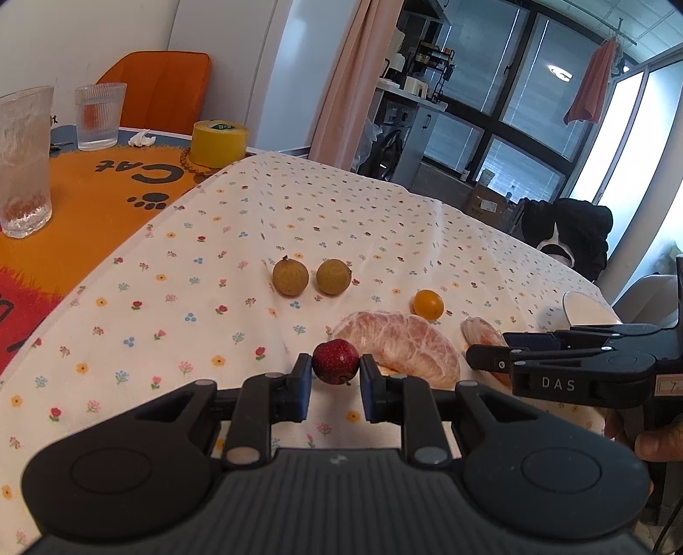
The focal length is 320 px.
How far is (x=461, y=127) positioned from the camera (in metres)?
2.451

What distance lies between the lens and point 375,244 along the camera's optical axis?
0.325 metres

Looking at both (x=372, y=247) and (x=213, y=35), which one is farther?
(x=213, y=35)

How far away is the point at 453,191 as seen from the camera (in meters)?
2.591

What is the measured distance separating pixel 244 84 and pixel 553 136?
98.50 inches

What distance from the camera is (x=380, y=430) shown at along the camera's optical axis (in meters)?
0.159

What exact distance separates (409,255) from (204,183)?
0.228 metres

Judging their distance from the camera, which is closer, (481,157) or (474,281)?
(474,281)

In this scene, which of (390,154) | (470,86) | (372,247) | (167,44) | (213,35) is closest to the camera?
(372,247)

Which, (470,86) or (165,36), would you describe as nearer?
(165,36)

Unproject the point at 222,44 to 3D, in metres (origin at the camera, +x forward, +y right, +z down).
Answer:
(0.730, -0.354, -0.708)

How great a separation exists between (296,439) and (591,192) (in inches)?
95.52

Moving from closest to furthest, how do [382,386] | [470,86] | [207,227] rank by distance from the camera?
[382,386]
[207,227]
[470,86]

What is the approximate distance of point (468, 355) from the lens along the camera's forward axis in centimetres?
21.9

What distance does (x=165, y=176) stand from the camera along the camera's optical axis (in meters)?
0.324

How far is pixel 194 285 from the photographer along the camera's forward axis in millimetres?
200

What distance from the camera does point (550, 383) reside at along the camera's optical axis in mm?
135

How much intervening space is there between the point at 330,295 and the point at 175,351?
121 millimetres

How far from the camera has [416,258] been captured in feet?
1.043

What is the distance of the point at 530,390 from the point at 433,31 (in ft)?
10.035

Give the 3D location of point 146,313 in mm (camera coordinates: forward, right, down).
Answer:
(168, -118, 21)

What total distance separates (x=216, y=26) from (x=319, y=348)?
105.1 centimetres

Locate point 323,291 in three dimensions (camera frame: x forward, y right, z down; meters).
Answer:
(0.239, -0.013, 0.011)
